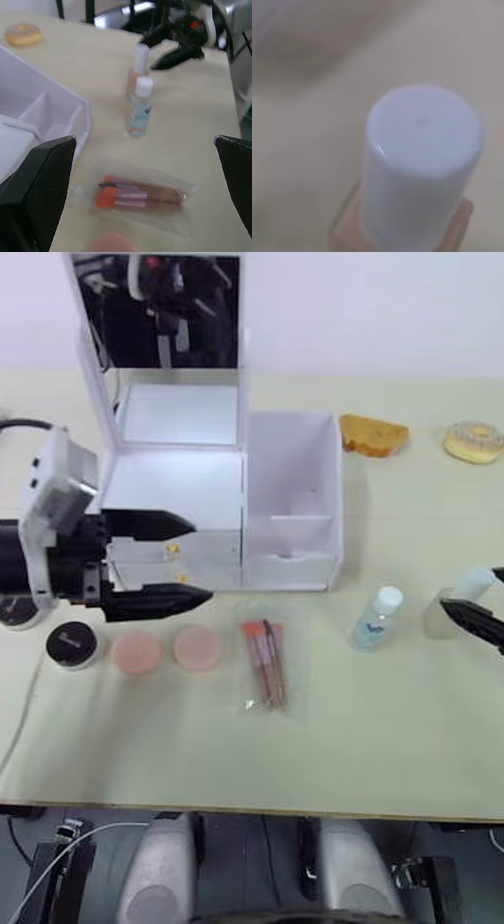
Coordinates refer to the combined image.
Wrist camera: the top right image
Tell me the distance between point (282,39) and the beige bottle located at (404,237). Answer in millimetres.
171
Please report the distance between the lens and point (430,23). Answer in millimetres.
264
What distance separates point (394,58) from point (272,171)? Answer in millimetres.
93
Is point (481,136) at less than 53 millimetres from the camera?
nope
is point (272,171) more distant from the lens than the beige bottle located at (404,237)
yep
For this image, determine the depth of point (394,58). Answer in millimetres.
246
